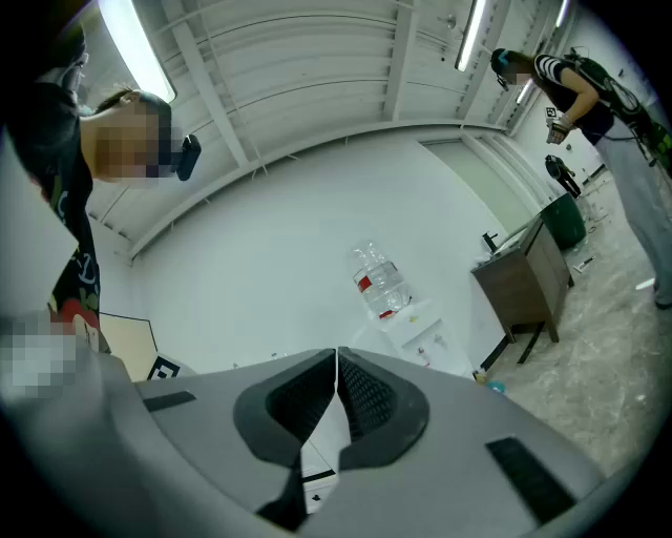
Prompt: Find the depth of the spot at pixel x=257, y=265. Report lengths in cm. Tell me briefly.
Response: Maybe 103.5cm.

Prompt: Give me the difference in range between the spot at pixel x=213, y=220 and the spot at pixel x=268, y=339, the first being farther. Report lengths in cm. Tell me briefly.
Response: The spot at pixel x=213, y=220 sits 31.1cm further back.

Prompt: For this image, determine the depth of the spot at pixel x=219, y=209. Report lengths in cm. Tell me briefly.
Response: It's about 121.9cm away.

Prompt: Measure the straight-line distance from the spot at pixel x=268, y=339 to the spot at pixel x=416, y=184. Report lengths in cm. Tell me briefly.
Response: The distance is about 178.9cm.

